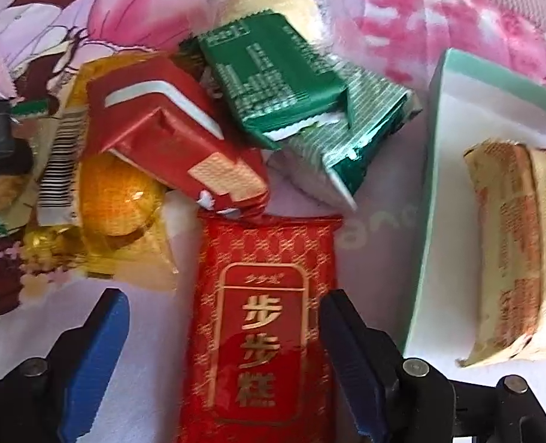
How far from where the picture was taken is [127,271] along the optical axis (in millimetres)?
139

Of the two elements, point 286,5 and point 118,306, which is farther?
point 286,5

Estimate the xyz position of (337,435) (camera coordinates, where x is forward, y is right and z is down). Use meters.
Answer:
(0.121, 0.027, 0.081)

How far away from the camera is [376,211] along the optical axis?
159mm

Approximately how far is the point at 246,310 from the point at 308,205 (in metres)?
0.054

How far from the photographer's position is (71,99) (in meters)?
0.137

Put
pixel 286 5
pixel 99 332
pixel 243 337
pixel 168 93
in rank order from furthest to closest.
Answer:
pixel 286 5 → pixel 243 337 → pixel 168 93 → pixel 99 332

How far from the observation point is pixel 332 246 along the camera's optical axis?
14.4 centimetres

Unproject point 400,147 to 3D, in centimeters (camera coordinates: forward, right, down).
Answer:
(17.4, 6.4, -3.6)

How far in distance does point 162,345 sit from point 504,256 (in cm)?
13.5

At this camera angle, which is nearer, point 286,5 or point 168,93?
point 168,93

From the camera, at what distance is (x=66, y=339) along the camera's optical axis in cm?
8.1

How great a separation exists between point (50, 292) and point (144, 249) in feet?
0.173

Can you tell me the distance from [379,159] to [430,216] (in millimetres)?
54

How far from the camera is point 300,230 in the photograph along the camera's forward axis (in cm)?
14.6

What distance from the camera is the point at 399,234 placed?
15.5cm

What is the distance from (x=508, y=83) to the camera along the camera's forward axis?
0.542ft

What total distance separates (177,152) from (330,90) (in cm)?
5.6

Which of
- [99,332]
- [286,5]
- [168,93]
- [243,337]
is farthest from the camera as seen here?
[286,5]

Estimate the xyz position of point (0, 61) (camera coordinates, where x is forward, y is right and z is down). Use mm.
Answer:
(179, -179, -106)

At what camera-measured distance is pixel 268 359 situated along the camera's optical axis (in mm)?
126

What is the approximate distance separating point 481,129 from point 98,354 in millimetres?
206
